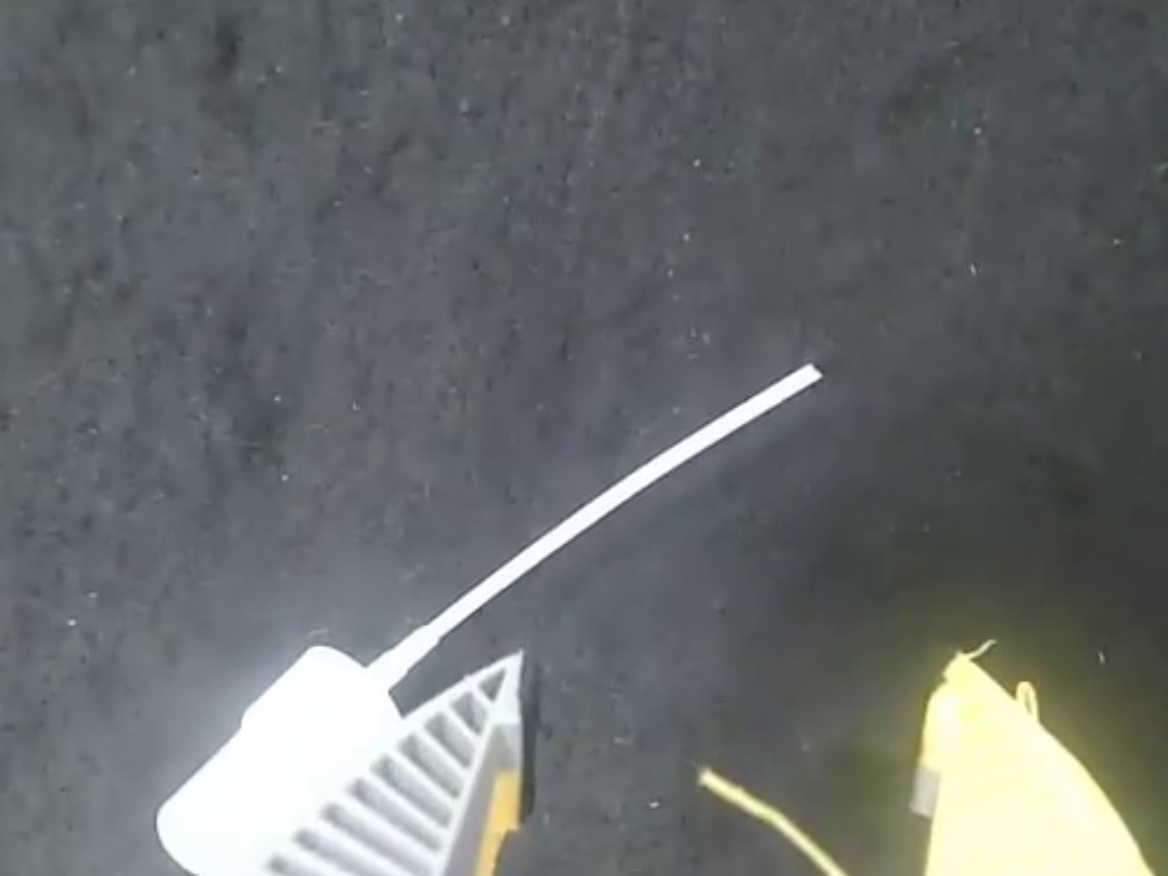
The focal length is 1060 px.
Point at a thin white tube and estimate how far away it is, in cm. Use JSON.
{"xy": [417, 645], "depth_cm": 19.9}
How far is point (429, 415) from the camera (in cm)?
19.7
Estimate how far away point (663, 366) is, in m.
0.195
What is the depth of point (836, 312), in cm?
19.3
